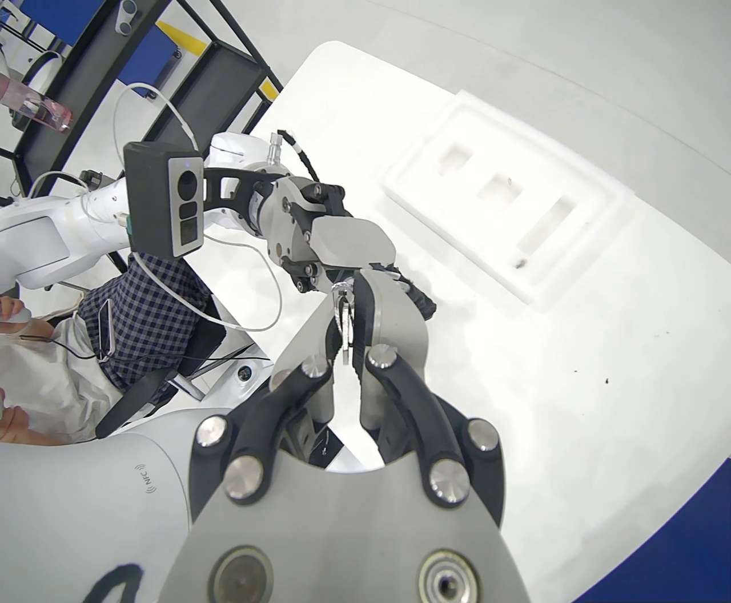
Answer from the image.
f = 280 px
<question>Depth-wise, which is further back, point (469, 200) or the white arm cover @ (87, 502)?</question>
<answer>Point (469, 200) lies farther out.</answer>
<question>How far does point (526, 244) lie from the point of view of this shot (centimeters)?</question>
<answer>It's 39.7 cm away.</answer>
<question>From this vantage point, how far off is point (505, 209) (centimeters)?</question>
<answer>It's about 41.3 cm away.</answer>
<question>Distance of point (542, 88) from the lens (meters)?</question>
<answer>1.004 m.</answer>
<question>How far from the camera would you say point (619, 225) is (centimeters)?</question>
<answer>Looks like 38.1 cm.</answer>
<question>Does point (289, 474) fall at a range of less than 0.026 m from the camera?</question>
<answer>no</answer>
